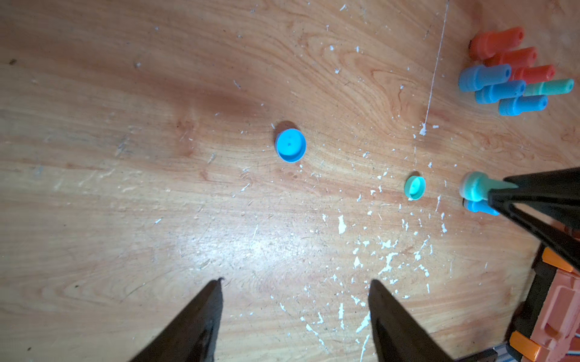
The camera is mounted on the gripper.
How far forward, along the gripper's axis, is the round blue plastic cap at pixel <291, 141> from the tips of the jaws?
10.6 cm more.
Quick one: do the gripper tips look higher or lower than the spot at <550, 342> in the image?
In the image, the gripper tips appear higher than the spot at <550, 342>.
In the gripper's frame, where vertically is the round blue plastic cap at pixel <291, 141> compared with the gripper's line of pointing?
Shift 3.4 cm up to line up.
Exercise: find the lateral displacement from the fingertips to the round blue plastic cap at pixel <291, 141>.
0.2 cm to the left, approximately.
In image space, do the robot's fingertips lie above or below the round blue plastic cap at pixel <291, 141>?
In the picture, the robot's fingertips are below the round blue plastic cap at pixel <291, 141>.
